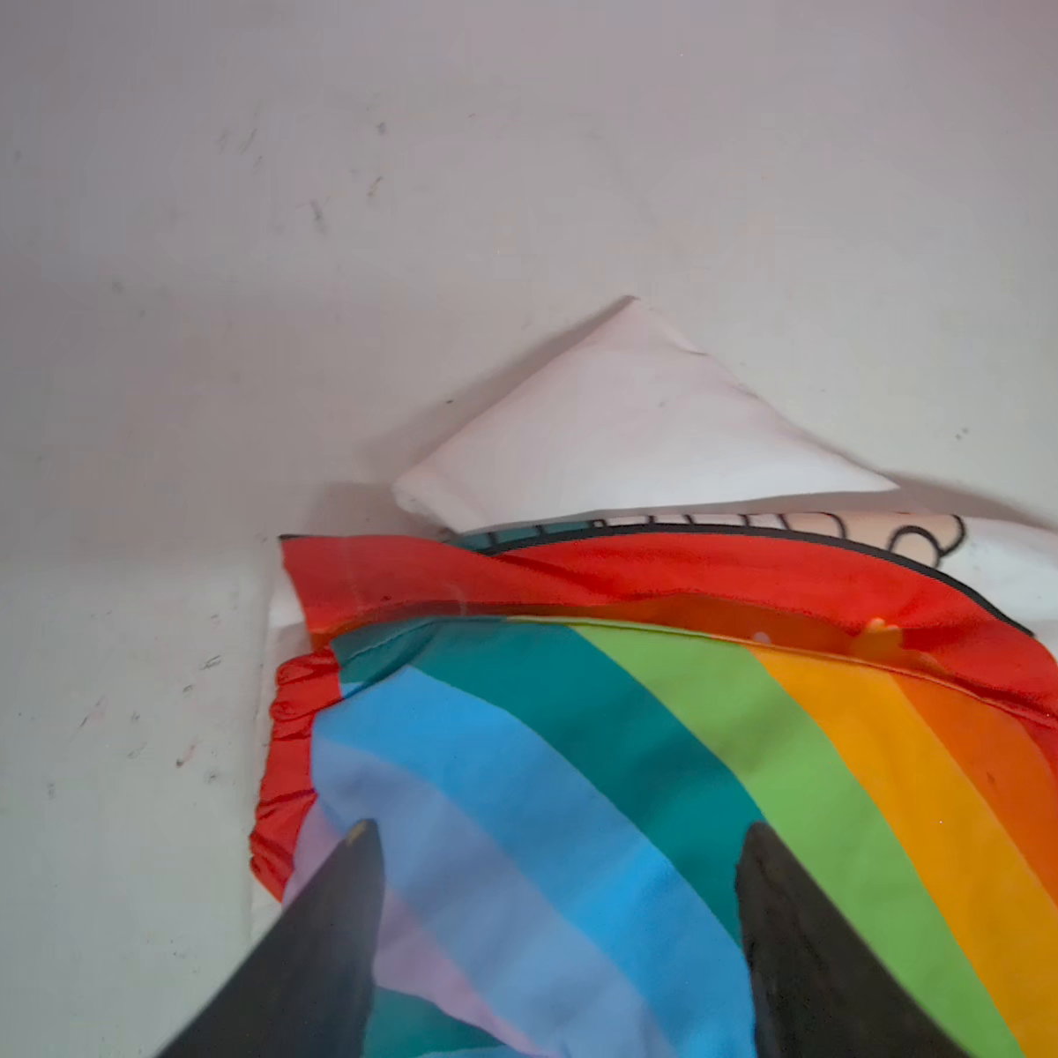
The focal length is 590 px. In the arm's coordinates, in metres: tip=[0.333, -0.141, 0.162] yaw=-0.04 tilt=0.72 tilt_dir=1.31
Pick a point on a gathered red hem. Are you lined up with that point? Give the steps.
Gathered red hem: pixel (280, 779)
Going straight down, the gripper lands at: (486, 755)
Error right in the picture ≈ -0.069 m
Error up in the picture ≈ -0.007 m
Picture right, in the arm's axes = (cos(yaw), sin(yaw)) = (cos(-0.04), sin(-0.04)) = (0.999, -0.040)
Picture up, in the arm's axes = (-sin(yaw), cos(yaw)) = (0.040, 0.999)
Move = error right × picture right + error up × picture up = -0.069 × (0.999, -0.040) + (-0.007) × (0.040, 0.999) = (-0.069, -0.004) m
Goal = tip + move = (0.333, -0.141) + (-0.069, -0.004) = (0.264, -0.145) m
Distance to move = √((-0.069)² + (-0.004)²) = 0.069 m
Lined up (within 0.02 m)? 0.069 ≥ 0.02, so no
